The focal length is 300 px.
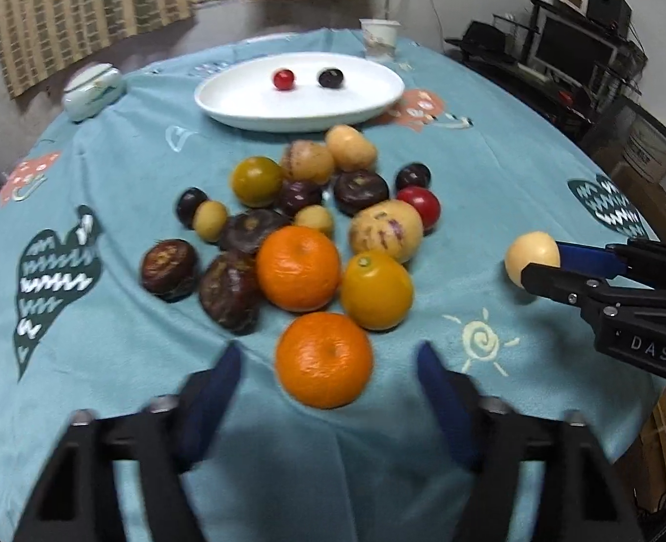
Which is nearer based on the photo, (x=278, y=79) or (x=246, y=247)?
(x=246, y=247)

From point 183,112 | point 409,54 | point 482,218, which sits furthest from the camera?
point 409,54

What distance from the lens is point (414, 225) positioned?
16.6 centimetres

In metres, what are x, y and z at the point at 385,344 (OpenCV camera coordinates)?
(0.028, 0.039, 0.156)

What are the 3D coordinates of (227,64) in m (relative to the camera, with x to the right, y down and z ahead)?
(-0.202, -0.397, 0.456)

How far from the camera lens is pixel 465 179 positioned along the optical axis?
0.244 meters

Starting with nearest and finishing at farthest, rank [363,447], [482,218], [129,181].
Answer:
[363,447] → [482,218] → [129,181]

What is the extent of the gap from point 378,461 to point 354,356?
0.173 ft

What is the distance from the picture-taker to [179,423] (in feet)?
0.212

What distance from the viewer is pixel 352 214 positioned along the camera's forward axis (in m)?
0.213

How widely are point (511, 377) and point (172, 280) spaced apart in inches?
8.03

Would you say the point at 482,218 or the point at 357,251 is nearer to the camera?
the point at 357,251

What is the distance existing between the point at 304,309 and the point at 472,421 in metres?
0.103

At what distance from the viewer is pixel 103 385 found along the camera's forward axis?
13.1cm

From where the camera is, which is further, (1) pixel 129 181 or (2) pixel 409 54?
(2) pixel 409 54

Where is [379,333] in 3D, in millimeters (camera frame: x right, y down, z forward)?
(25, 34, 160)

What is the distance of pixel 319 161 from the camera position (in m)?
0.208

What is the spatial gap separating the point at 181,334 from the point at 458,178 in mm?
247

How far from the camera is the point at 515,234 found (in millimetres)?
207

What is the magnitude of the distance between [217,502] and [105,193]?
28.5cm

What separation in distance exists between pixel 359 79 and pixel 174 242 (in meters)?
0.345

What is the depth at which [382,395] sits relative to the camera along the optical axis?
0.139 meters

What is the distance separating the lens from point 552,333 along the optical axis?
155 mm
